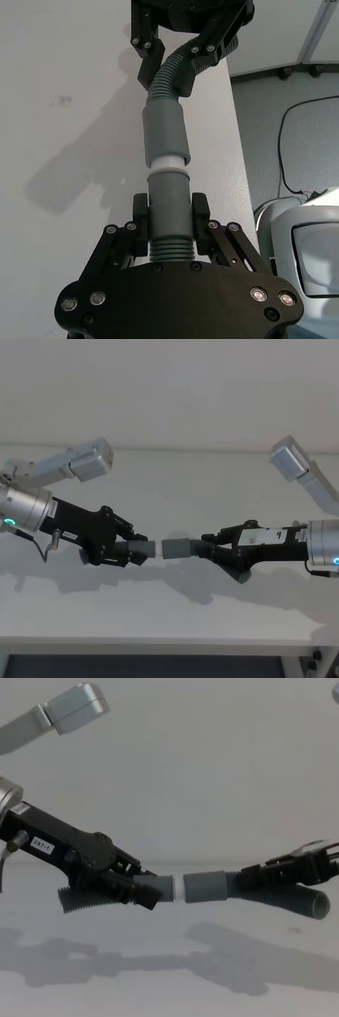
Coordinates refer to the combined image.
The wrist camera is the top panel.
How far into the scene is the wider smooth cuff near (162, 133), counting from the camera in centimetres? Estimated at 17.6 cm.
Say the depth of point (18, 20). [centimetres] I'd estimate 47.9 cm.
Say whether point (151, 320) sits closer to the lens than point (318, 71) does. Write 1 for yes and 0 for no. 1
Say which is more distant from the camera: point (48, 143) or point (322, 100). Point (322, 100), I'd say.
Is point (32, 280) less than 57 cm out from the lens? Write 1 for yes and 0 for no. 1
